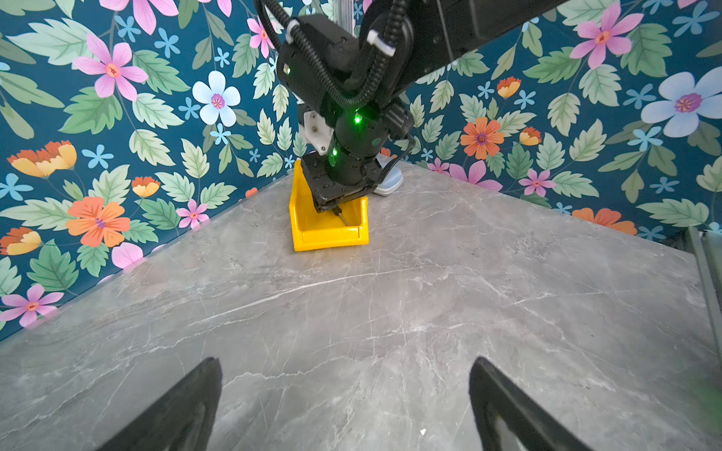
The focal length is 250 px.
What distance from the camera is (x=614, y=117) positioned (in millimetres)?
407

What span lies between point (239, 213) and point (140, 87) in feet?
0.774

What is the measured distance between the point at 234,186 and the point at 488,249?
511 mm

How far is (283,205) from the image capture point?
0.523 meters

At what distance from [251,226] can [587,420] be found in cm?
51.7

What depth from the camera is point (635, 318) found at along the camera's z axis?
31.8 centimetres

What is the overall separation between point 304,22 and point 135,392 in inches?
16.09

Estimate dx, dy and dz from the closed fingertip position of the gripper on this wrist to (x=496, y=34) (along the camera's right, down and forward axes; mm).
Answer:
(92, -161, 58)

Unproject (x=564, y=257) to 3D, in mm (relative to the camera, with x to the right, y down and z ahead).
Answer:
(341, 43, 392)

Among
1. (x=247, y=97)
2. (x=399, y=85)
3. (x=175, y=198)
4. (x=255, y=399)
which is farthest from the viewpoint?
(x=247, y=97)

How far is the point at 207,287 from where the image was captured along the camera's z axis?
38.5 centimetres

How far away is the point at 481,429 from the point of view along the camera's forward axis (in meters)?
0.085

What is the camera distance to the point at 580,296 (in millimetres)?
344

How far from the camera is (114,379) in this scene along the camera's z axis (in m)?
0.296

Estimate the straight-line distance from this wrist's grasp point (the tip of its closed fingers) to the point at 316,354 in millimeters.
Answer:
234

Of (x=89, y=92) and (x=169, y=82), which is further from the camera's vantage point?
(x=169, y=82)

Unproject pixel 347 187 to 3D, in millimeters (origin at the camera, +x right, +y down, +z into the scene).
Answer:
(1, -50, 327)

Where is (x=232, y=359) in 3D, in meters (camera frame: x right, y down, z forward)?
(-0.138, 0.149, 0.306)

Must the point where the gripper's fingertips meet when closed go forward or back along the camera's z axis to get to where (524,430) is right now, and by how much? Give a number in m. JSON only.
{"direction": "back", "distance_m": 0.029}

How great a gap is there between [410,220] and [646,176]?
0.384 meters

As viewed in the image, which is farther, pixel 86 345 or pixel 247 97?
pixel 247 97

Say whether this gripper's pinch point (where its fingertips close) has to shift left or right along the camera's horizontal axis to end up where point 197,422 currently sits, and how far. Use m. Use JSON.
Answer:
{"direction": "left", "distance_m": 0.047}

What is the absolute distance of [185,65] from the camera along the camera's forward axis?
1.355 ft

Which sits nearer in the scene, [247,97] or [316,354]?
[316,354]

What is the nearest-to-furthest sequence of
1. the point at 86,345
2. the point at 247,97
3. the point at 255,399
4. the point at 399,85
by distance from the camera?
the point at 399,85, the point at 255,399, the point at 86,345, the point at 247,97

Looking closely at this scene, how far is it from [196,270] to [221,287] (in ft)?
0.208

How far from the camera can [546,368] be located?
0.926ft
